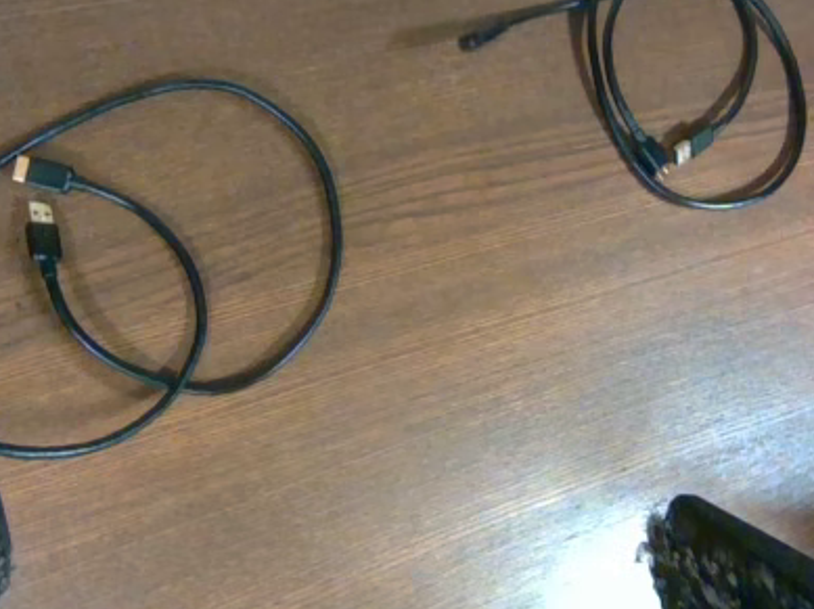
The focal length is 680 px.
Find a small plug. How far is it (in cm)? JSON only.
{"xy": [40, 172], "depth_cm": 34.2}
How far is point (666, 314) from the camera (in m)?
0.416
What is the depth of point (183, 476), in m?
0.343
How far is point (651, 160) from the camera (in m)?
0.429
